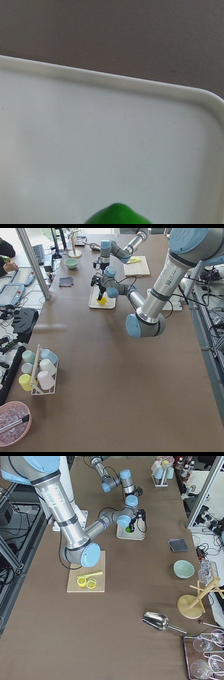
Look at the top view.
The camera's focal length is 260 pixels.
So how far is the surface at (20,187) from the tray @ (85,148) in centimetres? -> 6.8 cm.
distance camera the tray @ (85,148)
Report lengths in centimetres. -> 21.0 cm.
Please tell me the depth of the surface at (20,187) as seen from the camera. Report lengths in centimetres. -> 21.6 cm.
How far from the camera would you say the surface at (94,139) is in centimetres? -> 21.0 cm.
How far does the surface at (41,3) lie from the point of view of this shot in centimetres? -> 23.4 cm.
